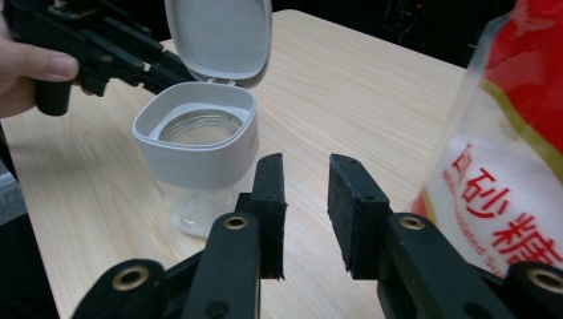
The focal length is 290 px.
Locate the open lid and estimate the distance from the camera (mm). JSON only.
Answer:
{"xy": [219, 36], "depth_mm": 219}

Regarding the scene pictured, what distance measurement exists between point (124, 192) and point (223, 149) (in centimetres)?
15.9

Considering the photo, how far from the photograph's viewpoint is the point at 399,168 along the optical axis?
11.99 inches

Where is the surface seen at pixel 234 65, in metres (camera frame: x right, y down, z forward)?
(-0.037, -0.074, 0.228)

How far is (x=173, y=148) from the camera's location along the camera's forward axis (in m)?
0.17

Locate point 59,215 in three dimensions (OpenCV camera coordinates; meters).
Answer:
(-0.200, 0.051, 0.258)

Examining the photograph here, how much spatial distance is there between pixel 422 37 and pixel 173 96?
78.37 inches

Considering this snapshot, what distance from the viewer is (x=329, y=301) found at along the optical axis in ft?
0.67

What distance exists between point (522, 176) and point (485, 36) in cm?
8.0

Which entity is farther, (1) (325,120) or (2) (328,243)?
(1) (325,120)

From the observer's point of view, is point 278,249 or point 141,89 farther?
point 141,89

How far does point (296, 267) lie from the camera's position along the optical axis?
0.22 m

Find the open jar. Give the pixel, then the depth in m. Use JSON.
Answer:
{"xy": [199, 153], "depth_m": 0.172}

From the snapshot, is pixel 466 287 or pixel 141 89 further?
pixel 141 89

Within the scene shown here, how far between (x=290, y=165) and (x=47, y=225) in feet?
0.74

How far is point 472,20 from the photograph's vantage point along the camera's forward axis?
1.55 m

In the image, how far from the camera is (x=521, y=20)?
0.12 metres

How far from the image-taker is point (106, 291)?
0.06 metres

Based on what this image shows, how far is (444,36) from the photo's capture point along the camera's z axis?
1.70m
